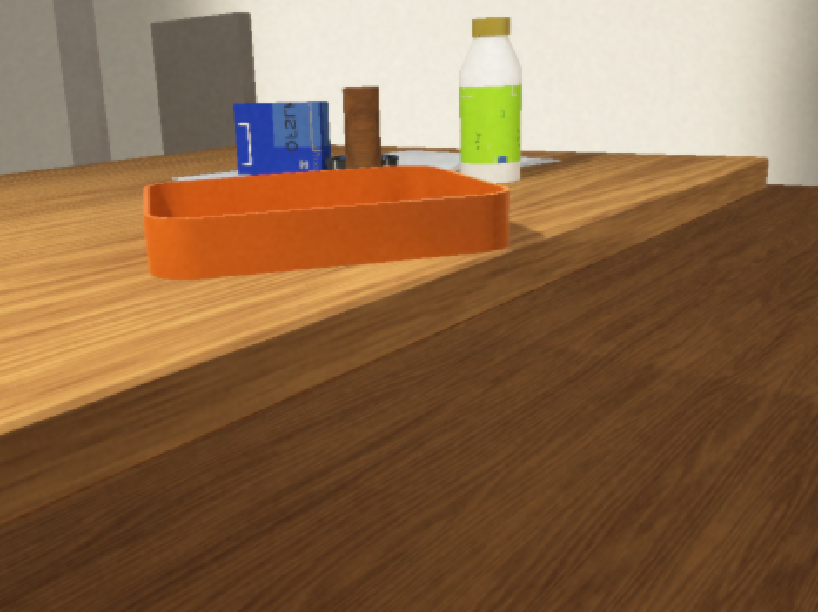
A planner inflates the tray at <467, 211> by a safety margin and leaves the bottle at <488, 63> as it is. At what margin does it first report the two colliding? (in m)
0.125
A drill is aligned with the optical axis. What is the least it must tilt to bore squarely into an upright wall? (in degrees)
16
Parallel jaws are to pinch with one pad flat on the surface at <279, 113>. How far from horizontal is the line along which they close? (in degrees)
0
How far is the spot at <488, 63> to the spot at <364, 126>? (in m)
0.105
